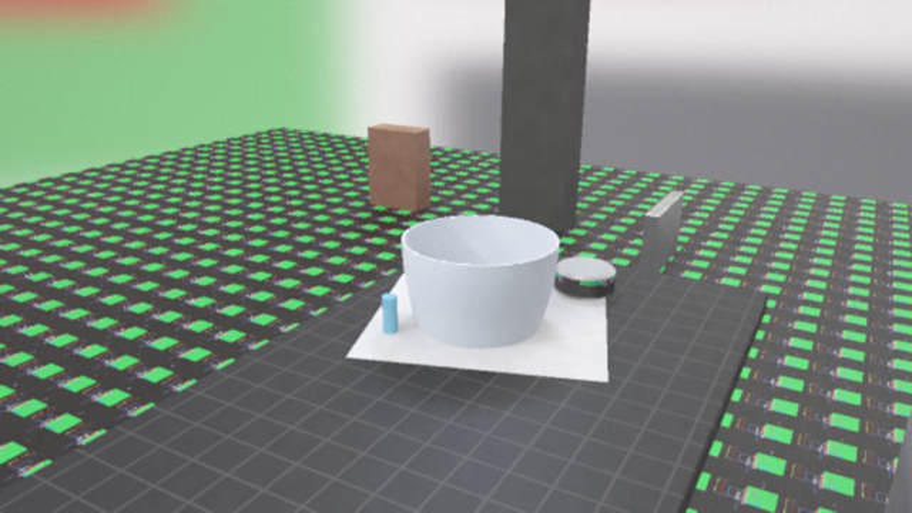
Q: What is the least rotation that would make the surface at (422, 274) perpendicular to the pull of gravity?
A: 87°.
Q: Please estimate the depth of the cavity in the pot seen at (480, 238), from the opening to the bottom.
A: 0.108m.
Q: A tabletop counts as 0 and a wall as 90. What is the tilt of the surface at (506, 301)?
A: 83°.
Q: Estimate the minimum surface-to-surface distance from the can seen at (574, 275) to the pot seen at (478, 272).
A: 0.055m.
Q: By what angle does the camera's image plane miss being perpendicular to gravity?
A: 70°.
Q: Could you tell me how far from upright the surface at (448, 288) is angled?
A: 5°.
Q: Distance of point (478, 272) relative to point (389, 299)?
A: 0.130m.
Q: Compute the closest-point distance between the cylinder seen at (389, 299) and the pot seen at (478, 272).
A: 0.015m.
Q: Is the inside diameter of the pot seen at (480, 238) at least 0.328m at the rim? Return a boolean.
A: False
